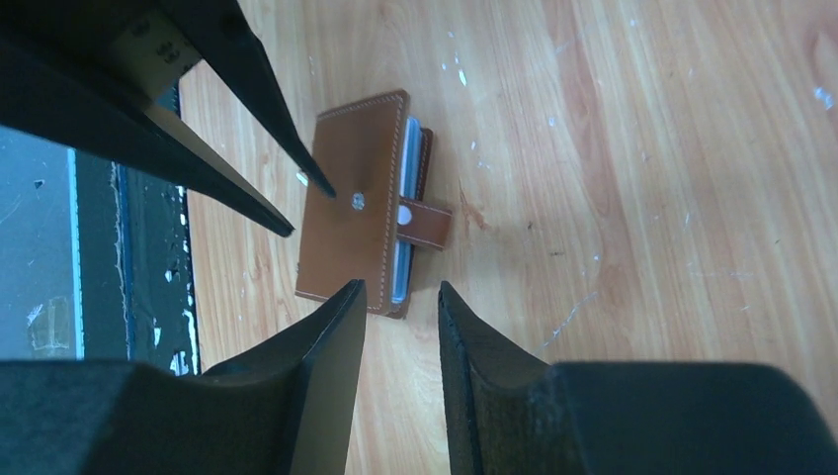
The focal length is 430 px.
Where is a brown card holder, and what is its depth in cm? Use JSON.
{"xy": [353, 230], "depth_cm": 20.6}
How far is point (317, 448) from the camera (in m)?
0.080
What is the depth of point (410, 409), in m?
0.226
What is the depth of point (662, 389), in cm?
3.2
